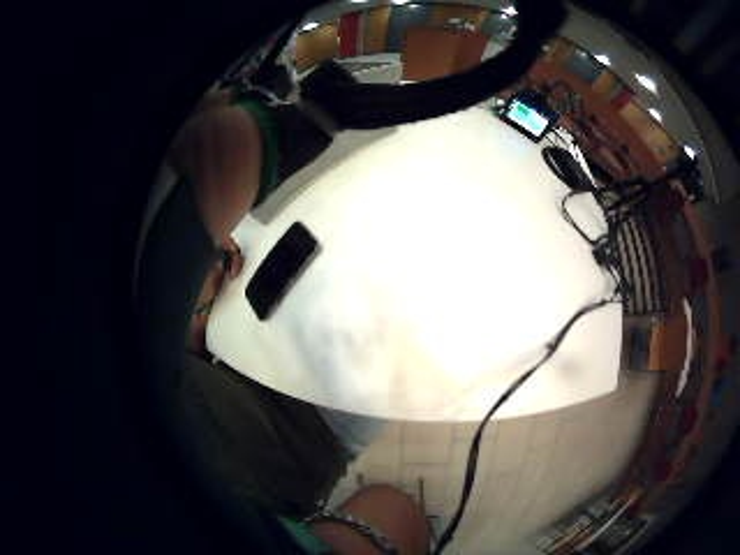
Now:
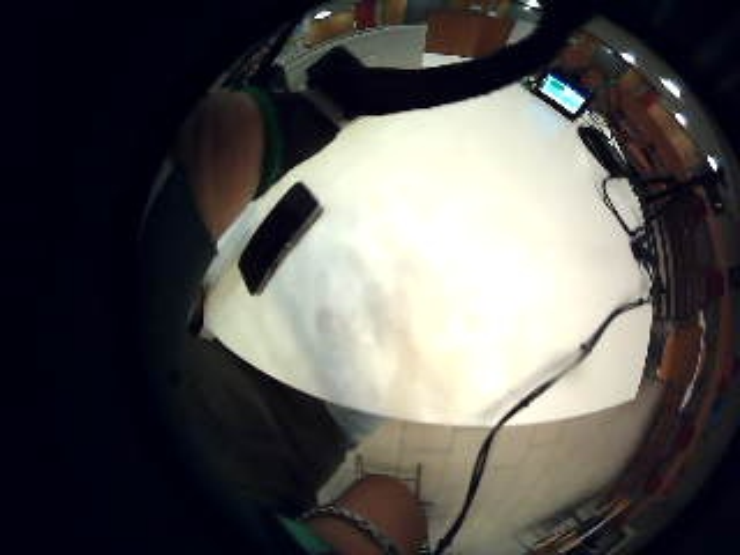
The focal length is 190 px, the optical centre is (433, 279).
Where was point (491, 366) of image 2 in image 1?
[468, 367]
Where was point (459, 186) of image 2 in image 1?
[432, 215]
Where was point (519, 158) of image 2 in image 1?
[485, 184]
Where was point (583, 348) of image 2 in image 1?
[549, 346]
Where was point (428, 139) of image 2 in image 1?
[405, 173]
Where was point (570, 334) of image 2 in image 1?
[538, 335]
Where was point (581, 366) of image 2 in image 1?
[554, 363]
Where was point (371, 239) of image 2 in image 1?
[359, 266]
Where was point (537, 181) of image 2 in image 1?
[502, 204]
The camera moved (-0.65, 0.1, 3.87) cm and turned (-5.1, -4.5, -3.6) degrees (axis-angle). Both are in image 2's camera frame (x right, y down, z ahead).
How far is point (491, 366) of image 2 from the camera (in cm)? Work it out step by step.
Same point in image 1: (468, 367)
Lens distortion: too large to triangulate
Depth ≈ 17.4 cm
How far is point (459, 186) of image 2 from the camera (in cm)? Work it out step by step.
Same point in image 1: (432, 215)
Lens distortion: too large to triangulate
Depth ≈ 20.9 cm
